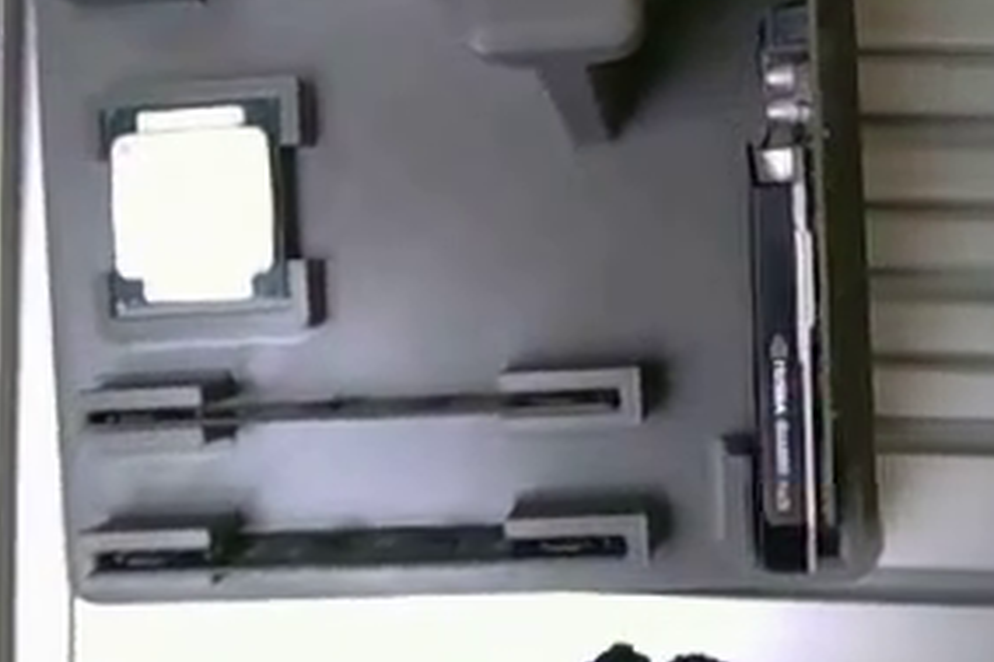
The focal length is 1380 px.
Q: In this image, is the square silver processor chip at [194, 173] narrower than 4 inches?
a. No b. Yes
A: b
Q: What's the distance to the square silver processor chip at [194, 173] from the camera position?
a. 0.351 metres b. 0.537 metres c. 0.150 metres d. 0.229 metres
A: a
